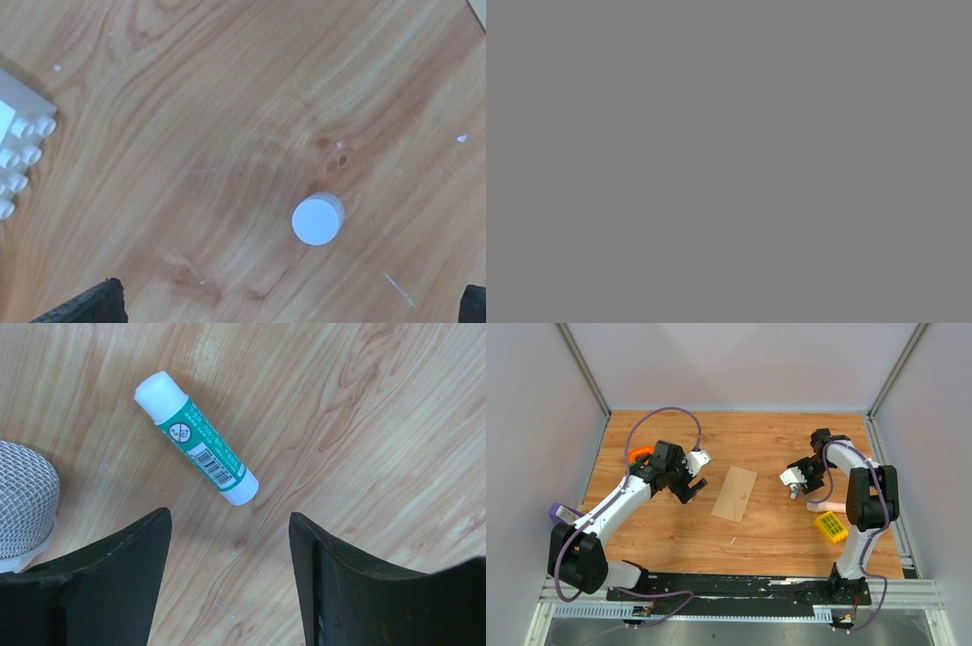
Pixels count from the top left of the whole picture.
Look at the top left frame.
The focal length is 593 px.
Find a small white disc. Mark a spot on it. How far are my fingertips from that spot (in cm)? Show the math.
Where the fingertips would meet: pixel (292, 297), depth ~ 14.9 cm
Small white disc: pixel (317, 219), depth ~ 24.3 cm
Ahead = object depth - fingertip depth = 24.3 - 14.9 = 9.4 cm
Right of the fingertips ~ 1.0 cm
Down from the fingertips ~ -2.1 cm
Distance = sqrt(ahead**2 + right**2 + down**2) = sqrt(9.4**2 + 1.0**2 + (-2.1)**2) = 9.7 cm
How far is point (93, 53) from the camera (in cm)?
26.5
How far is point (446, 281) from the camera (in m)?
0.260
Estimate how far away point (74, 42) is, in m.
0.266
